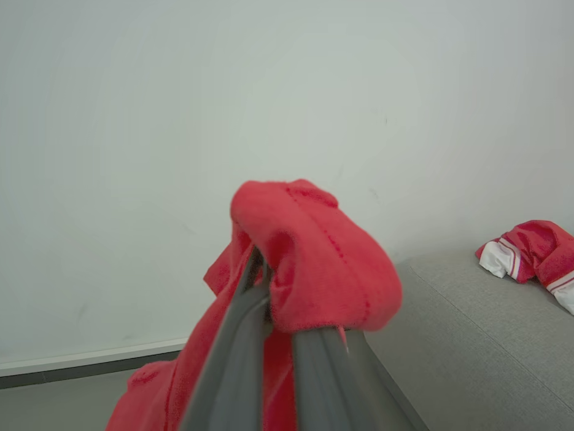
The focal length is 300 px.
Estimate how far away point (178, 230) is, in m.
0.60
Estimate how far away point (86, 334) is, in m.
0.63
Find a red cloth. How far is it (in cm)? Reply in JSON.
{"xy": [553, 254], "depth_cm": 51.5}
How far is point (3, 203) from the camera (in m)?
0.48
